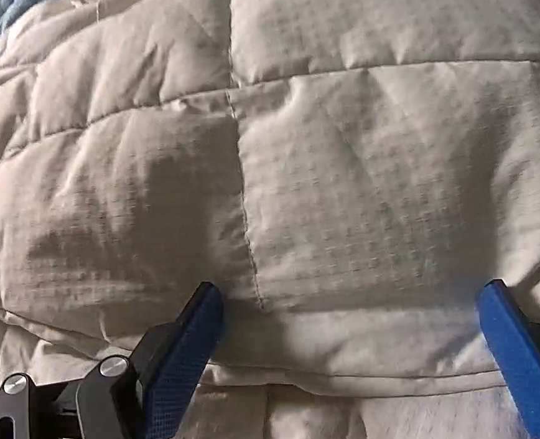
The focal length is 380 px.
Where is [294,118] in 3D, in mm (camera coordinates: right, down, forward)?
(7, -32, 118)

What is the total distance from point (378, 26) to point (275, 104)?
0.046 metres

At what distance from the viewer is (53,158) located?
0.151m

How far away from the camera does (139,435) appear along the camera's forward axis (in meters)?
0.066

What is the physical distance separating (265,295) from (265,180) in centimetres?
3.4

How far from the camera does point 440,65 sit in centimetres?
10.6

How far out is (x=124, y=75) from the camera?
154 mm

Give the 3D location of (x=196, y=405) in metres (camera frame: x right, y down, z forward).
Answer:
(-0.024, 0.056, 0.106)

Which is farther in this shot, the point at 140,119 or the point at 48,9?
the point at 48,9

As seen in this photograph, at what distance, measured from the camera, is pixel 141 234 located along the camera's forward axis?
0.119 m

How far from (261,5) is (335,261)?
0.108 meters

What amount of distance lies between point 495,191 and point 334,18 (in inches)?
3.32

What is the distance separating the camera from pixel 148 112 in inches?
5.45

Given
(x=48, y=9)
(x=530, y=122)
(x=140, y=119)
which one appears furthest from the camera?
(x=48, y=9)

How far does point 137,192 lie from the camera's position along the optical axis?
123 mm

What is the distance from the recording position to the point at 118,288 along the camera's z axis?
114mm

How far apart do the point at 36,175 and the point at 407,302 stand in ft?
0.518

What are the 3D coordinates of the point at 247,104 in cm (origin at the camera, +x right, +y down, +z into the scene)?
(-0.9, -3.9, 12.6)

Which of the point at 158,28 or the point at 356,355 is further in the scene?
the point at 158,28

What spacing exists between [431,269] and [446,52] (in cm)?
7.1

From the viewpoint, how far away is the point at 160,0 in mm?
173

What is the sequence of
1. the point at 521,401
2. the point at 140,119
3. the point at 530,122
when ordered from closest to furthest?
the point at 521,401 < the point at 530,122 < the point at 140,119

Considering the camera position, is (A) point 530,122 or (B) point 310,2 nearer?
(A) point 530,122
